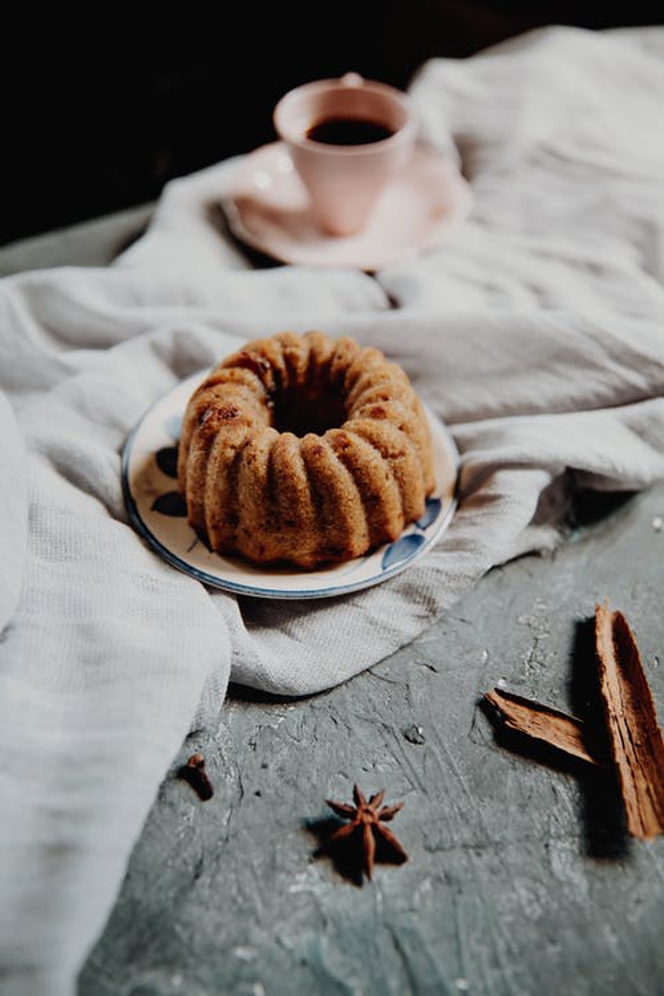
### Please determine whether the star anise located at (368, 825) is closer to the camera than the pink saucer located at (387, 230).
yes

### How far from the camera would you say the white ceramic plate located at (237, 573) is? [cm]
61.5 centimetres

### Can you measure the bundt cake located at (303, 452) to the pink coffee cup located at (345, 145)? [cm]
26.1 centimetres

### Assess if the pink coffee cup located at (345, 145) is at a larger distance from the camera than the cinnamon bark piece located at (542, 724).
yes

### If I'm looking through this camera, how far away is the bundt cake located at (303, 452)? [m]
0.615 metres

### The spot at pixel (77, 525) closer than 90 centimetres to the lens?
yes

